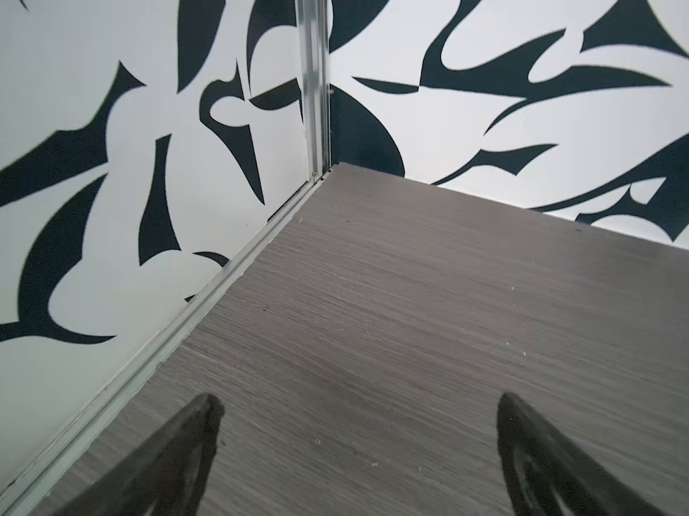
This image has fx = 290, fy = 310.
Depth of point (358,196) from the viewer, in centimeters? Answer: Looks like 42.1 cm.
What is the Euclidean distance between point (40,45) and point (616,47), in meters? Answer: About 0.513 m.
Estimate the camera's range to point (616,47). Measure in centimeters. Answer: Roughly 30.0 cm from the viewpoint.
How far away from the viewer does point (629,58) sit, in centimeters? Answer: The depth is 30.1 cm.
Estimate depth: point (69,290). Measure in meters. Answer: 0.237 m.
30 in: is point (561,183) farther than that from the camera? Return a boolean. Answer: false
